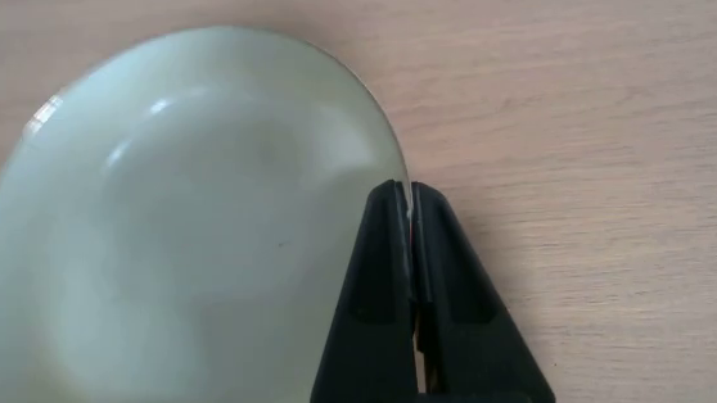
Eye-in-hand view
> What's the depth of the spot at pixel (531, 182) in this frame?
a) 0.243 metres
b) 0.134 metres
b
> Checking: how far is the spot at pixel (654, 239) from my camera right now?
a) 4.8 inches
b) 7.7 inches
a
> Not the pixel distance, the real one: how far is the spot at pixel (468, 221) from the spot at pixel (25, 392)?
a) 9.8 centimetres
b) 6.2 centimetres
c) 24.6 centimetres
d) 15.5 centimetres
d
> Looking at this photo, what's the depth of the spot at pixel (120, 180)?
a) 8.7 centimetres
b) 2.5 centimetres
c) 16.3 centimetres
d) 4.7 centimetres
c
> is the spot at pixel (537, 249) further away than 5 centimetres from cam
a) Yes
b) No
a
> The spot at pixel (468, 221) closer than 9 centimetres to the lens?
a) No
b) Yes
a
